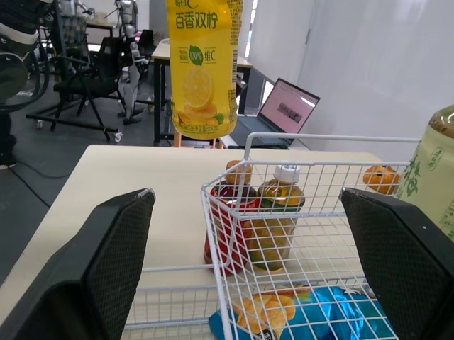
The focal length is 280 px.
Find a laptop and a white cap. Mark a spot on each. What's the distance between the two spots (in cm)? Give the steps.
Laptop: at (289, 105), depth: about 113.0 cm
White cap: at (287, 173), depth: about 32.7 cm
Offset in the image plane: about 32.3 cm
Depth offset = 113.0 - 32.7 = 80.3 cm
Straight-line distance = sqrt(offset in the image plane^2 + depth offset^2) = sqrt(32.3^2 + 80.3^2) = 86.6 cm
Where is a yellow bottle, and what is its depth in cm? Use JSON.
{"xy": [281, 196], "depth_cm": 33.7}
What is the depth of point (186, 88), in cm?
21.2
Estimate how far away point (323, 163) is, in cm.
23.5
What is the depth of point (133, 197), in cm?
8.2
